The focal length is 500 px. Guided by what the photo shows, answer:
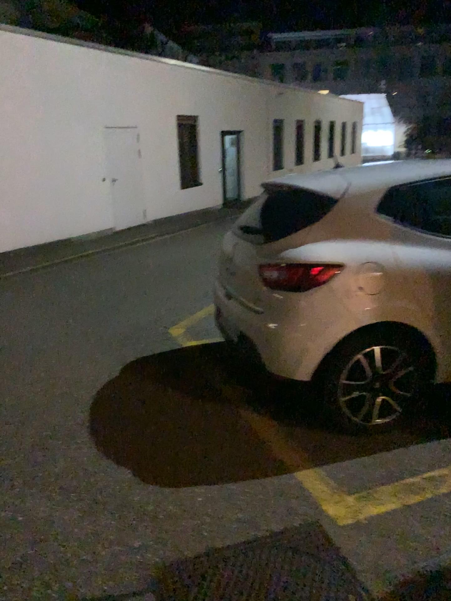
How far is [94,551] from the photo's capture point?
1964 mm

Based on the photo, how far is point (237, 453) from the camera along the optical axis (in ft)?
8.43

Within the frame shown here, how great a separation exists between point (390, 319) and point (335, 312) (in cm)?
26

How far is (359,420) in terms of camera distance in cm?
260

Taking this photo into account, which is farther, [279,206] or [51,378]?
[51,378]

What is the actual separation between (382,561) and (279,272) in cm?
141

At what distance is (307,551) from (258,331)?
50.9 inches

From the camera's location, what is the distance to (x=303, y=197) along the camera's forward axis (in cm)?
279

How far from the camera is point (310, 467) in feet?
7.92

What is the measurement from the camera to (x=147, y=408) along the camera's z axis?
308 cm

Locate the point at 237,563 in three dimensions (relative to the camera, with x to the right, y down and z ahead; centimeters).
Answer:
(5, 101, 186)

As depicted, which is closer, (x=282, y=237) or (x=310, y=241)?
(x=310, y=241)

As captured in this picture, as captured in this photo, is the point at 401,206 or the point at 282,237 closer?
the point at 401,206

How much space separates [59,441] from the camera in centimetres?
274

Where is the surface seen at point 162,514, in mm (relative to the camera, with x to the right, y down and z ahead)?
(-270, 953, 2154)

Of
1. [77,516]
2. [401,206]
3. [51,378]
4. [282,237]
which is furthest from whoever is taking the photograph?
[51,378]

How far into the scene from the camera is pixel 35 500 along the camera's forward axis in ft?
7.46

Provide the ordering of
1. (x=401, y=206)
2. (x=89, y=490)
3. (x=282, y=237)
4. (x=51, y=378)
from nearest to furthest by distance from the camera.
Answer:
(x=89, y=490), (x=401, y=206), (x=282, y=237), (x=51, y=378)

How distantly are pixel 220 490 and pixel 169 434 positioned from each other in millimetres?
581

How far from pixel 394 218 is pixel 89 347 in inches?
105

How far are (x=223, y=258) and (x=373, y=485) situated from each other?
1.84 metres

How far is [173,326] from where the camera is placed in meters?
4.52

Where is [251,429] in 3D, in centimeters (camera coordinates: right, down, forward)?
(15, 76, 278)
